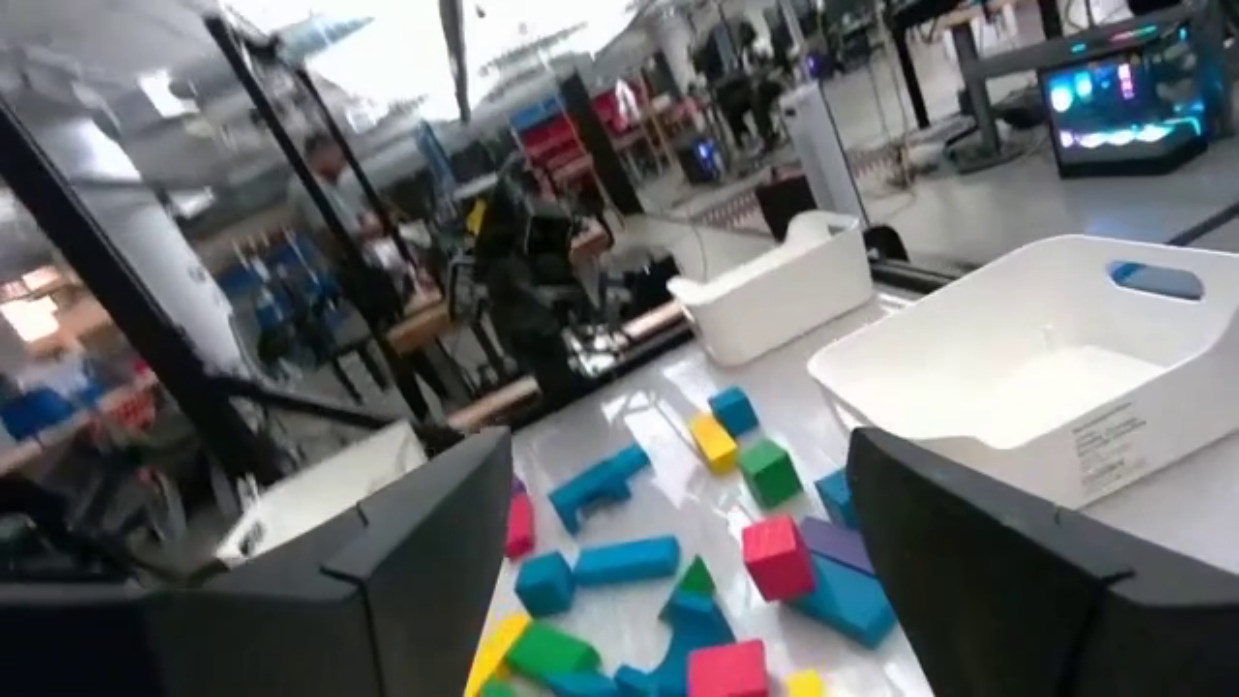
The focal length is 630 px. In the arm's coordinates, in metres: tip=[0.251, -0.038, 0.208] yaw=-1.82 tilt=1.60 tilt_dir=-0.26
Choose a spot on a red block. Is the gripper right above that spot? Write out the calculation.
Red block: pixel (777, 552)
Spot straight below the gripper: below the image
Error right in the image ≈ 0.002 m
Error up in the image ≈ 0.179 m
Image right, in the arm's axes = (cos(yaw), sin(yaw)) = (cos(-1.82), sin(-1.82)) = (-0.247, -0.969)
Image up, in the arm's axes = (-sin(yaw), cos(yaw)) = (0.969, -0.247)
Move = error right * image right + error up * image up = 0.002 * (-0.247, -0.969) + 0.179 * (0.969, -0.247) = (0.173, -0.046) m
Target = tip + move = (0.251, -0.038) + (0.173, -0.046) = (0.424, -0.084) m
Distance to move = sqrt(0.173^2 + (-0.046)^2) = 0.179 m
Lined up (within 0.02 m)? 0.179 >= 0.02, so no
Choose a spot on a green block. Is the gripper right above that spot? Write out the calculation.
Green block: pixel (771, 481)
Spot straight below the gripper: below the image
Error right in the image ≈ 0.014 m
Error up in the image ≈ 0.276 m
Image right, in the arm's axes = (cos(yaw), sin(yaw)) = (cos(-1.82), sin(-1.82)) = (-0.247, -0.969)
Image up, in the arm's axes = (-sin(yaw), cos(yaw)) = (0.969, -0.247)
Move = error right * image right + error up * image up = 0.014 * (-0.247, -0.969) + 0.276 * (0.969, -0.247) = (0.264, -0.082) m
Target = tip + move = (0.251, -0.038) + (0.264, -0.082) = (0.515, -0.120) m
Distance to move = sqrt(0.264^2 + (-0.082)^2) = 0.276 m
Lined up (within 0.02 m)? 0.276 >= 0.02, so no
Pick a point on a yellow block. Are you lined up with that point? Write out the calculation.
Yellow block: pixel (711, 436)
Spot straight below the gripper: below the image
Error right in the image ≈ -0.016 m
Error up in the image ≈ 0.367 m
Image right, in the arm's axes = (cos(yaw), sin(yaw)) = (cos(-1.82), sin(-1.82)) = (-0.247, -0.969)
Image up, in the arm's axes = (-sin(yaw), cos(yaw)) = (0.969, -0.247)
Move = error right * image right + error up * image up = -0.016 * (-0.247, -0.969) + 0.367 * (0.969, -0.247) = (0.360, -0.075) m
Target = tip + move = (0.251, -0.038) + (0.360, -0.075) = (0.611, -0.113) m
Distance to move = sqrt(0.360^2 + (-0.075)^2) = 0.368 m
Lined up (within 0.02 m)? 0.368 >= 0.02, so no
